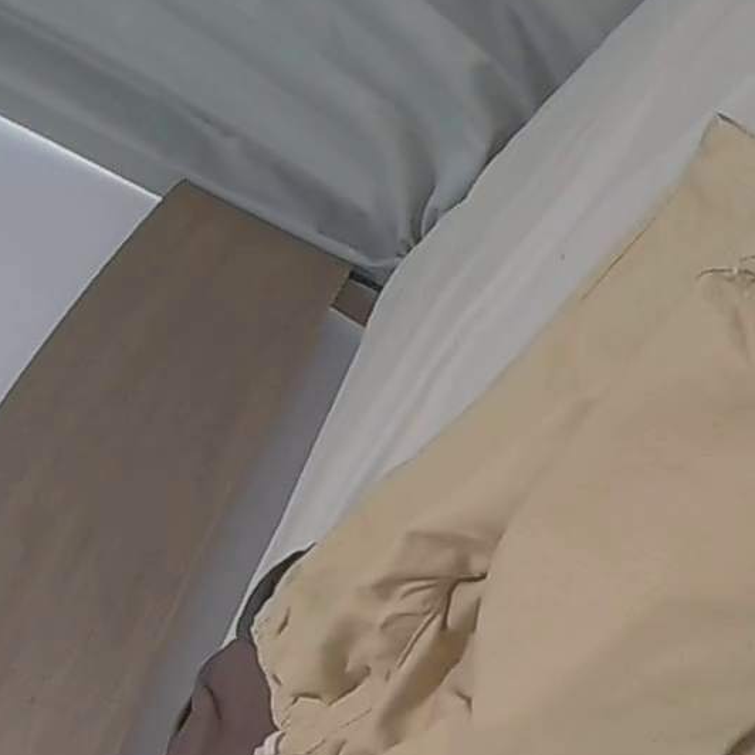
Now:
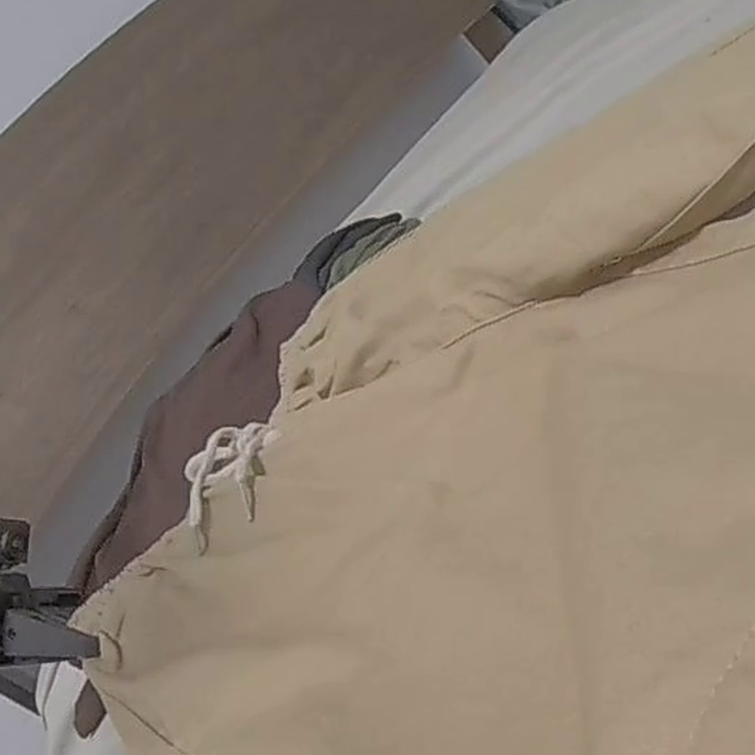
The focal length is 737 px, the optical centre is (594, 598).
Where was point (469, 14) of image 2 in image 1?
[330, 287]
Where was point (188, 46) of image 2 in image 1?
[71, 402]
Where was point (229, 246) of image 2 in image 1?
[169, 591]
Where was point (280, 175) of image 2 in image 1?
[198, 505]
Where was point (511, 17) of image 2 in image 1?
[370, 277]
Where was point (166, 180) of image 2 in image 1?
[89, 544]
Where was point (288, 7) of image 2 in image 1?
[157, 335]
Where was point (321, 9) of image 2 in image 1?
[189, 327]
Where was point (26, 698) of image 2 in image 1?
out of view
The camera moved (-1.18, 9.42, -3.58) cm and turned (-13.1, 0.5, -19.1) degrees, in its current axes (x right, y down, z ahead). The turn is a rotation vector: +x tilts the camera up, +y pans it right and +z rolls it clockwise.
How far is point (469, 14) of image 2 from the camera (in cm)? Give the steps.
Match in image 1: (330, 287)
Lens distortion: too large to triangulate
Estimated depth ≈ 116.5 cm
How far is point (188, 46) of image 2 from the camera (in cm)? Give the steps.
Match in image 1: (71, 402)
Lens distortion: too large to triangulate
Estimated depth ≈ 88.9 cm
